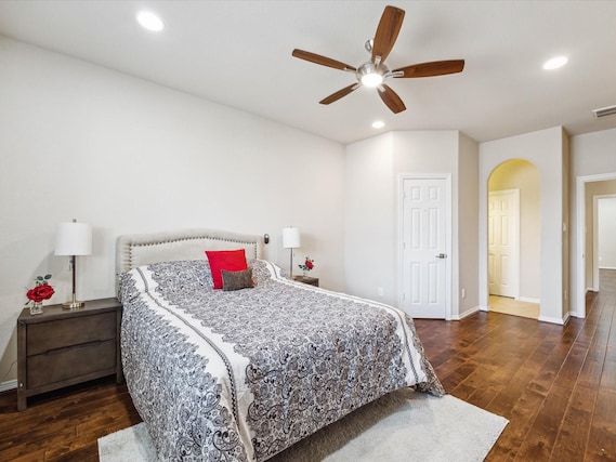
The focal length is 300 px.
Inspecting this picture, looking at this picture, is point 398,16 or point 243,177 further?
point 243,177

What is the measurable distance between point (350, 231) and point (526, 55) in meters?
3.11

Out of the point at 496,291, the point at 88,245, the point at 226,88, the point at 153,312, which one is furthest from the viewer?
the point at 496,291

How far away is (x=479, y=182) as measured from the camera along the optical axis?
16.0 ft

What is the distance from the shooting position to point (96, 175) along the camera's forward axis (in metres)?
2.79

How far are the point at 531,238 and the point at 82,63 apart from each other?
6.86 metres

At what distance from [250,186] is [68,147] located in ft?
6.03

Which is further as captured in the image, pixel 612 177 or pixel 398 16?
pixel 612 177

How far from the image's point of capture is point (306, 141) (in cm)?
455

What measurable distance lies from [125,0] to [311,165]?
115 inches

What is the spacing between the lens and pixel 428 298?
4368 millimetres

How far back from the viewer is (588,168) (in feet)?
14.4

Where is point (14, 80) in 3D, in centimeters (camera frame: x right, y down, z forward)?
(-239, -122, 246)

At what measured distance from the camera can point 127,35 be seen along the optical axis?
240 centimetres

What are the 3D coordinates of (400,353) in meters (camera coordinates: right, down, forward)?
(0.66, 0.88, 2.14)

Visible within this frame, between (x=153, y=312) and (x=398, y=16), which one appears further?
(x=153, y=312)

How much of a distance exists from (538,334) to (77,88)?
18.5 ft

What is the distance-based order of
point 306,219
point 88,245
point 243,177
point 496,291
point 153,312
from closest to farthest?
point 153,312 → point 88,245 → point 243,177 → point 306,219 → point 496,291

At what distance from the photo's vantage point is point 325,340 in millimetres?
1735

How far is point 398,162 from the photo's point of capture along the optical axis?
14.5 feet

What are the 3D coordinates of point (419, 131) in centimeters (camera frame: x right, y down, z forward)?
(165, -147, 439)

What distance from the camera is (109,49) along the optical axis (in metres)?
2.59

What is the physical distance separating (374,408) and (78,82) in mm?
3699
